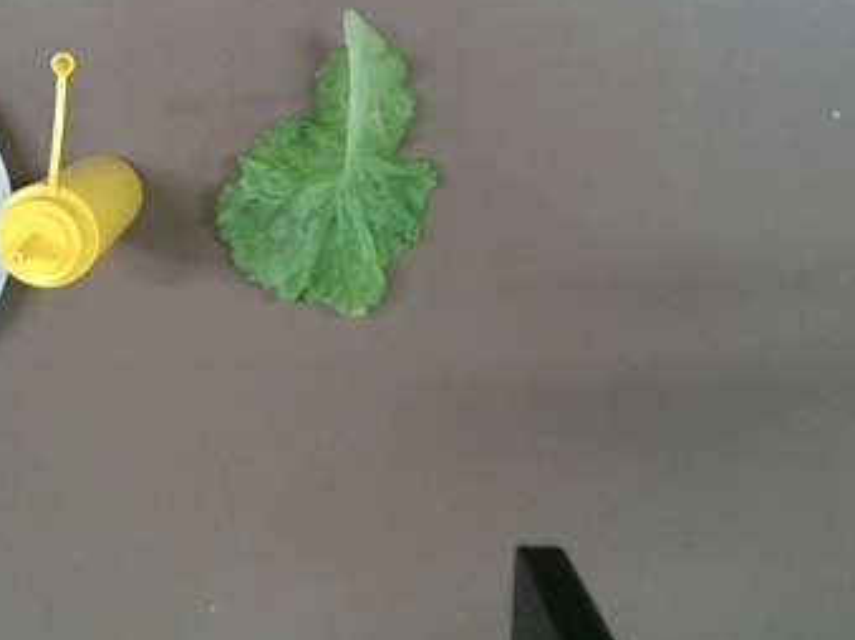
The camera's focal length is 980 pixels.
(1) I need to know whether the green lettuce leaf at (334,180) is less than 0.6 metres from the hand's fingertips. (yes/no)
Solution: yes
